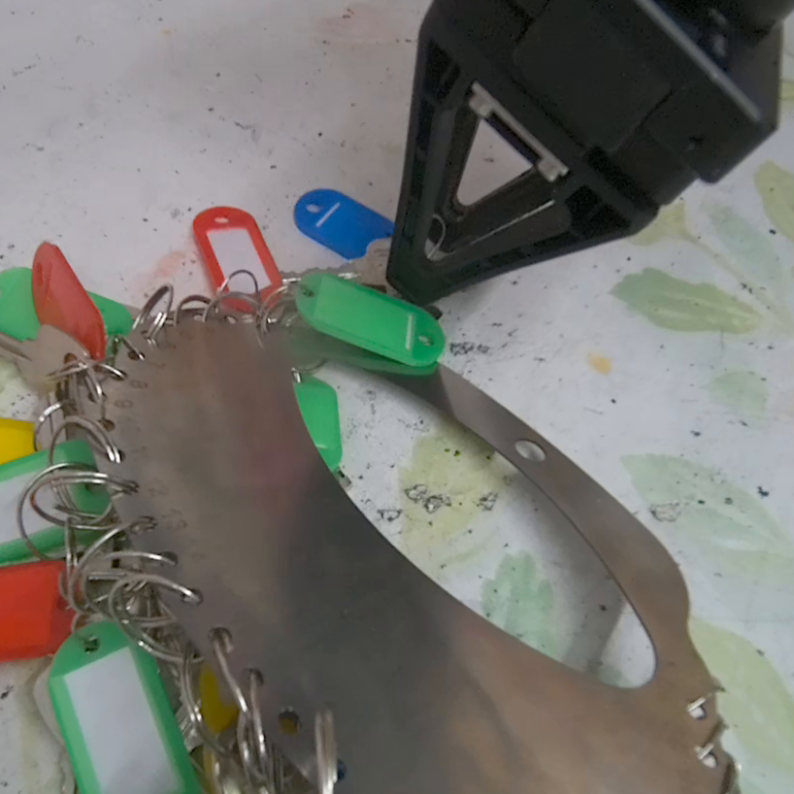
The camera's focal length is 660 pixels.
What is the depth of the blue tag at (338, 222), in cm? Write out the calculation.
True size ~ 3.1 cm
Opposite edges: (298, 200), (372, 241)
Size in the image = sqrt((372 - 298)**2 + (241 - 200)**2) = 85 px
Distance = focal length * true size / size in the image = 660 * 3.1 / 85 = 24.1 cm
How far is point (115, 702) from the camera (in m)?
0.127
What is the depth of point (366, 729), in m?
0.119
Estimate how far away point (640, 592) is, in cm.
16.3
